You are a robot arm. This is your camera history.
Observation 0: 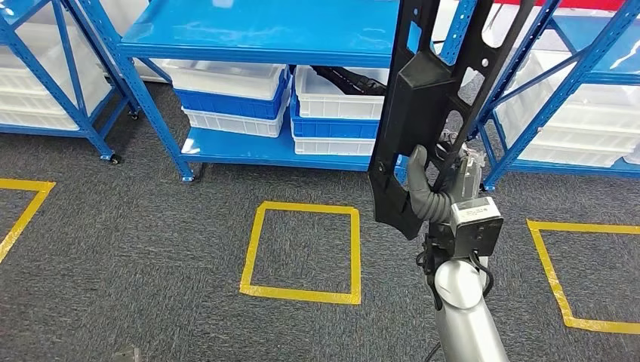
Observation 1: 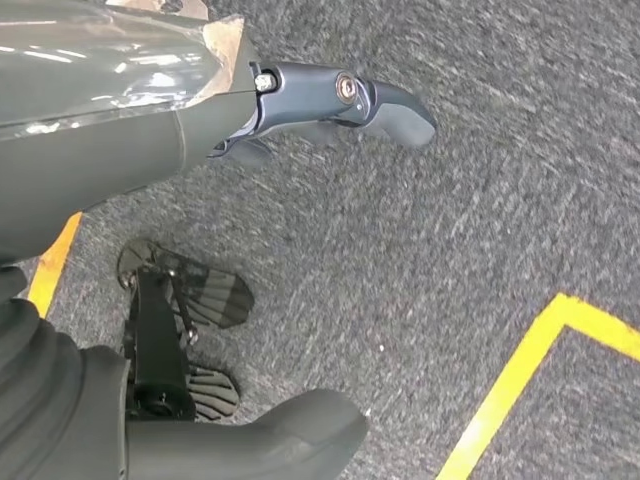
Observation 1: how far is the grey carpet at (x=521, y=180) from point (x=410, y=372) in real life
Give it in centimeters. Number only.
21

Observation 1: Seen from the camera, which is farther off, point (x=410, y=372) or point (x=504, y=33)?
point (x=410, y=372)

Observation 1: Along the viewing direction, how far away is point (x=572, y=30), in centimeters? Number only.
35

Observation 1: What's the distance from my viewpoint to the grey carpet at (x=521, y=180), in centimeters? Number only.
38

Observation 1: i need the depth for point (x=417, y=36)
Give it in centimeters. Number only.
37

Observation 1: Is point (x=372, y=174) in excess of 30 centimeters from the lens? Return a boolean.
true

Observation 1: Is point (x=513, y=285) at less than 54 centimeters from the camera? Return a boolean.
true

